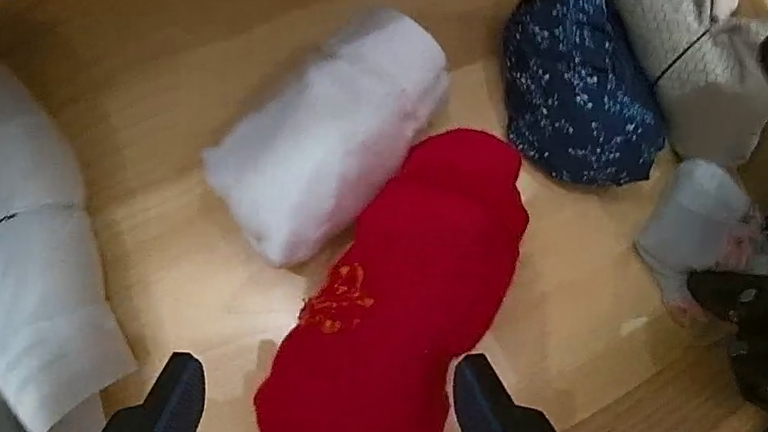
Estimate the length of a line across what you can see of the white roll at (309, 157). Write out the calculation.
Physical span ≈ 8.7 cm
Endpoints: (238, 223), (437, 42)
Span in the image = √((437 − 238)² + (223 − 42)²) = 269 px
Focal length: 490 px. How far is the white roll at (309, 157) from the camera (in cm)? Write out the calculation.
Depth = focal length × physical span ÷ span in the image = 490 × 8.7 ÷ 269 = 15.8 cm
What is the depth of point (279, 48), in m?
0.204
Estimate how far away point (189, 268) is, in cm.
19.0
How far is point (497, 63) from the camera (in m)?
0.199
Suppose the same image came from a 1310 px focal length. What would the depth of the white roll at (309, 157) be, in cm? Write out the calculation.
Depth = focal length × physical span ÷ span in the image = 1310 × 8.7 ÷ 269 = 42.4 cm
